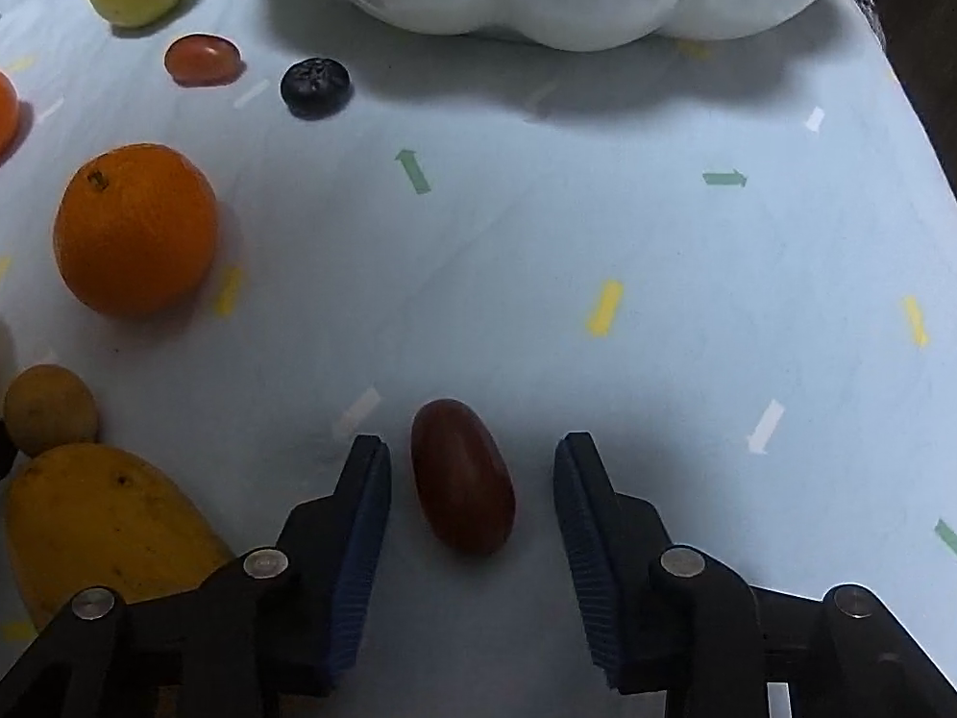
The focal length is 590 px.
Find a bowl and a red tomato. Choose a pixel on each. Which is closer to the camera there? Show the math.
Bowl: pixel (559, 10), depth ~ 13.7 cm
Red tomato: pixel (463, 476), depth ~ 11.3 cm
Comparison: 11.3 < 13.7
Closer: red tomato
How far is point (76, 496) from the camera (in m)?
0.091
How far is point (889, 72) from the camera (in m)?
0.183
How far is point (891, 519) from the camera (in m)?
0.113
